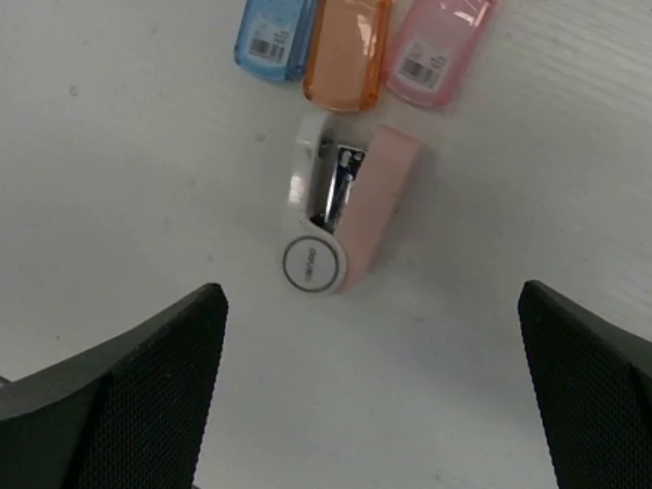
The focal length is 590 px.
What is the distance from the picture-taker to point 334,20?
0.654ft

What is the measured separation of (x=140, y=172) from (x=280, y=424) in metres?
0.123

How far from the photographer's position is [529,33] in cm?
19.3

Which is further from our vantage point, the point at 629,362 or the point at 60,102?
the point at 60,102

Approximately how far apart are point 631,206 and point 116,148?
0.674ft

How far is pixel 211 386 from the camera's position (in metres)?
0.144

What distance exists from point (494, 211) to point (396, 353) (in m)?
0.070

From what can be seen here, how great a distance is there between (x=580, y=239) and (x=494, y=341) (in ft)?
0.168

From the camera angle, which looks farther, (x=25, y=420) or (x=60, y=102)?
(x=60, y=102)

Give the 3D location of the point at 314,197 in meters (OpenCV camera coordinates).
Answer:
(-0.004, -0.017, 0.206)

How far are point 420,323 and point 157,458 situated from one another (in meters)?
0.137

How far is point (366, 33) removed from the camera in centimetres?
19.8

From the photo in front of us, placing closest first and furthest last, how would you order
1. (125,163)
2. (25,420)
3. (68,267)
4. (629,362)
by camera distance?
(25,420) < (629,362) < (125,163) < (68,267)

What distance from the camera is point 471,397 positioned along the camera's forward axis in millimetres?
232

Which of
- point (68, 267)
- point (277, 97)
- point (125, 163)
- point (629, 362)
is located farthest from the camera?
point (68, 267)

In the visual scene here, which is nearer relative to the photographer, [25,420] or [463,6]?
[25,420]

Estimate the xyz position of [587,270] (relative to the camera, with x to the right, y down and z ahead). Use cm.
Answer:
(9.6, 1.0, 20.7)

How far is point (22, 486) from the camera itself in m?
0.071

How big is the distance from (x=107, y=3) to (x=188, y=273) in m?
0.115

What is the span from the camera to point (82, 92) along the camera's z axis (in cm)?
25.0

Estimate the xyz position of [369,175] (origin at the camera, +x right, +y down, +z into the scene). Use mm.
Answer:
(15, -24, 198)

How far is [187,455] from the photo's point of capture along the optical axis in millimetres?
128

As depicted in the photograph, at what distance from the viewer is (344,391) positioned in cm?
24.7
